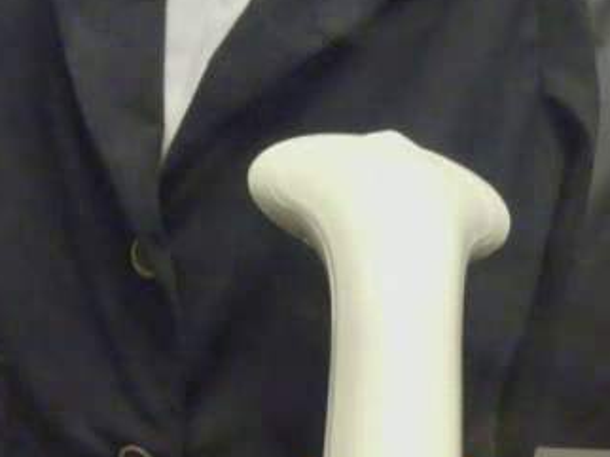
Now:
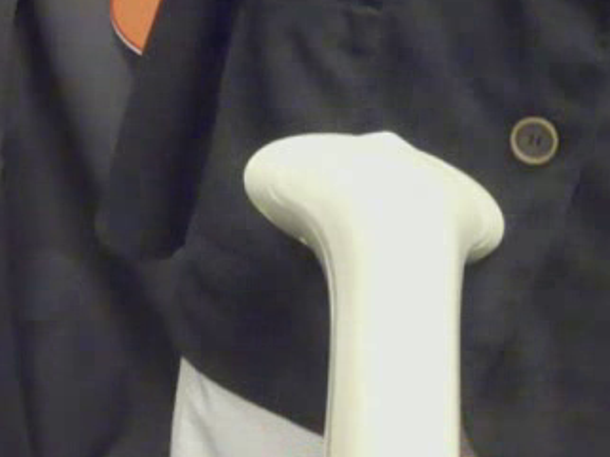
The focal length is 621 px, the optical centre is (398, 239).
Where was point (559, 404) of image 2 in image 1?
out of view
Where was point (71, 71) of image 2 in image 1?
out of view
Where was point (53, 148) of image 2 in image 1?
out of view
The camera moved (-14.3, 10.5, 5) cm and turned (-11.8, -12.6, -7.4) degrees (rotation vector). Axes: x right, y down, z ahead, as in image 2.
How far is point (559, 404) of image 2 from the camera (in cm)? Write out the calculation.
Same point in image 1: out of view, so can't triangulate
Depth by eye ≈ 30.0 cm
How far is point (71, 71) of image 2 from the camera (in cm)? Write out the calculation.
Same point in image 1: out of view, so can't triangulate
Depth by eye ≈ 80.0 cm
